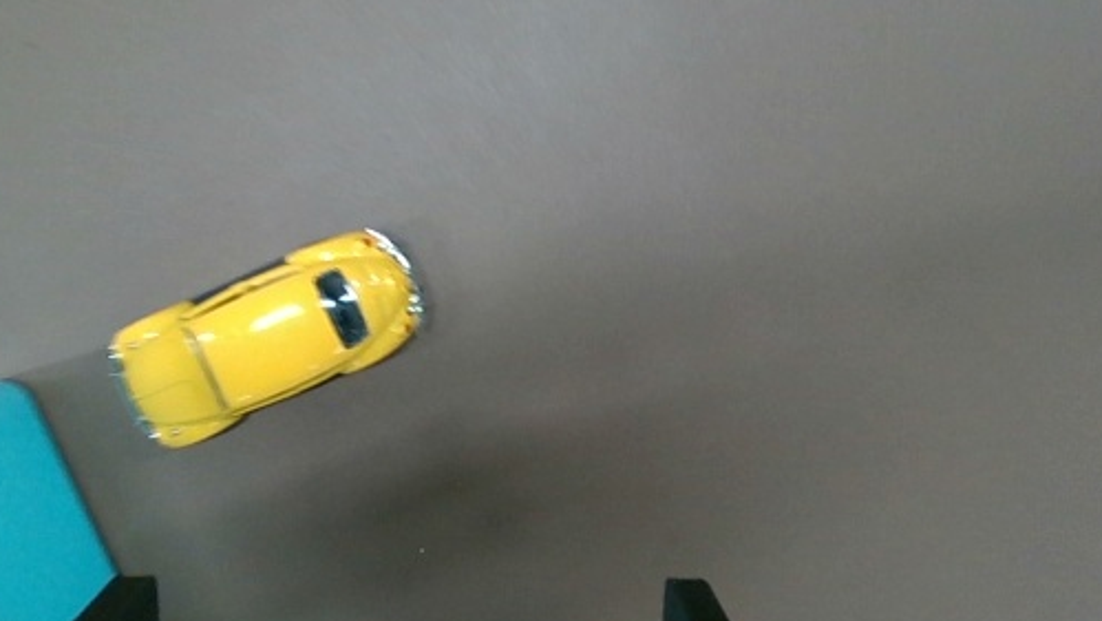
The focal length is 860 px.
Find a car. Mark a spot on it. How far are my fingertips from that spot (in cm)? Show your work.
Where the fingertips would meet: at (414, 598), depth ≈ 16.4 cm
Car: at (325, 310), depth ≈ 27.8 cm
Forward = object depth − fingertip depth = 27.8 − 16.4 = 11.4 cm
Right of the fingertips ≈ -3.6 cm
Down from the fingertips ≈ -5.1 cm
Total distance = √(forward² + right² + down²) = √(11.4² + (-3.6)² + (-5.1)²) = 13.0 cm
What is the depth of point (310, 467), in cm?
31.5
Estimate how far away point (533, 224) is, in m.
0.305
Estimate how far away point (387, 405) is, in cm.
31.3
